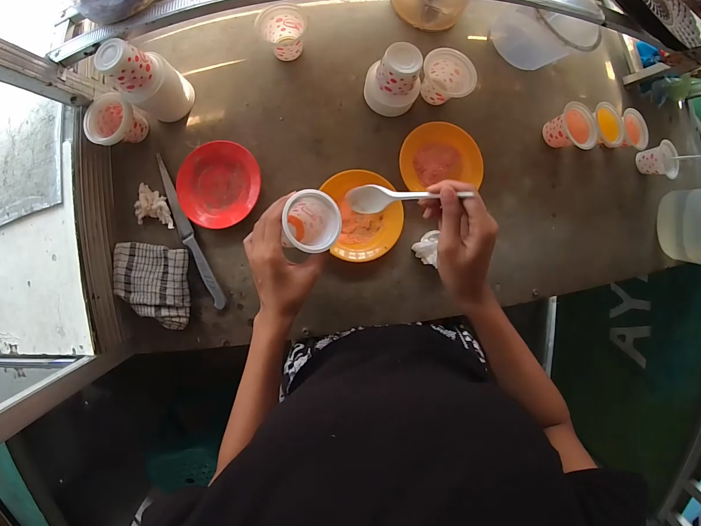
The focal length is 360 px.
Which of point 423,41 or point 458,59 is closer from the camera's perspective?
point 458,59

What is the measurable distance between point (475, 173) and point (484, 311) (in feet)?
0.772

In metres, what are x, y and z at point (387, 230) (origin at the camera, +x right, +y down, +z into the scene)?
(0.051, -0.045, 0.494)

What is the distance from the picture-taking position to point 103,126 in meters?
0.392

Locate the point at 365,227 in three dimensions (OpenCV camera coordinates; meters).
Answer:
(0.022, -0.050, 0.498)

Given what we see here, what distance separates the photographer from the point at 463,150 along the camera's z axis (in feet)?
1.592

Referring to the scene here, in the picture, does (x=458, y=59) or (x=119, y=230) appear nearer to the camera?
(x=458, y=59)

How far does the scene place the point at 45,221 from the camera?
0.367 meters

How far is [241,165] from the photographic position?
47.0cm

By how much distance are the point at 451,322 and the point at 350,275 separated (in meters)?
0.178

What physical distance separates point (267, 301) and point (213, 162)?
0.226m

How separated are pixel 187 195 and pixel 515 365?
1.529 feet

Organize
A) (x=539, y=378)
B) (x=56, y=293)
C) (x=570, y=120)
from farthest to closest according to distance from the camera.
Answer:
1. (x=570, y=120)
2. (x=56, y=293)
3. (x=539, y=378)

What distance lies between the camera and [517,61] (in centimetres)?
48.2

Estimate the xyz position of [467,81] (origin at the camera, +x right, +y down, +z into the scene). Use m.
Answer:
(0.164, -0.246, 0.422)

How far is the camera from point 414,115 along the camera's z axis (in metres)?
0.491

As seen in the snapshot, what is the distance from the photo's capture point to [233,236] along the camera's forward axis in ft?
1.598

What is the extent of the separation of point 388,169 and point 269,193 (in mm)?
170

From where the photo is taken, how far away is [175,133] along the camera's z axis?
0.466 metres

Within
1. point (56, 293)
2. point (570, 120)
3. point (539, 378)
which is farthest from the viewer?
point (570, 120)

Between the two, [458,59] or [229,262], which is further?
[229,262]

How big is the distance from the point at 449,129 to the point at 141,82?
41.6 cm

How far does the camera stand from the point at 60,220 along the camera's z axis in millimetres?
366
